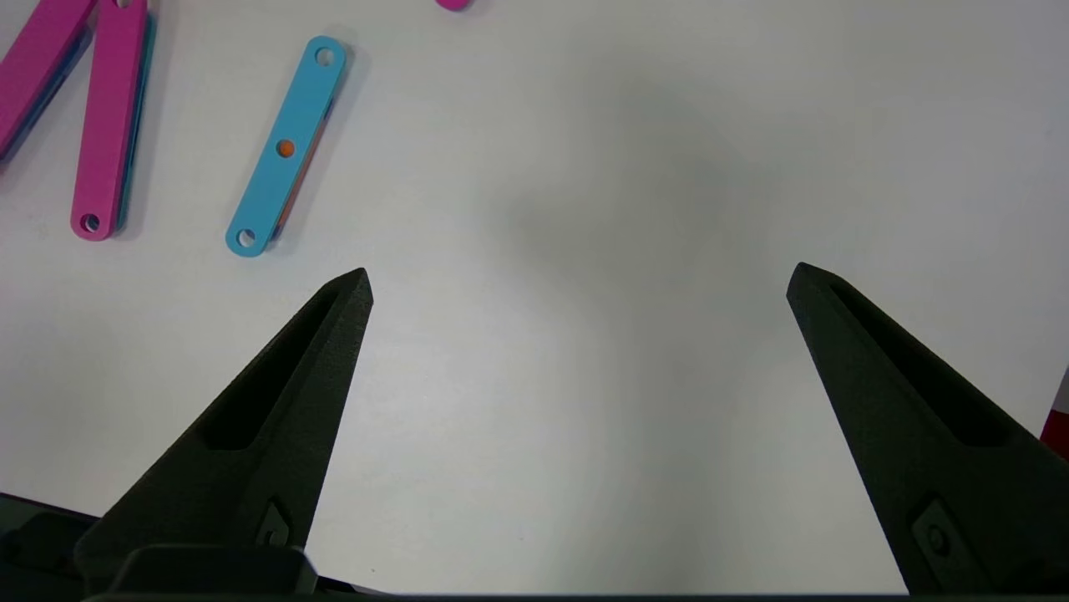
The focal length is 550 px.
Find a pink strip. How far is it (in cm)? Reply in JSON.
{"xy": [120, 28], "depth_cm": 26.7}
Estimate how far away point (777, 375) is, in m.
0.311
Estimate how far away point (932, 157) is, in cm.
30.7
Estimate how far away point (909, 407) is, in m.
0.085
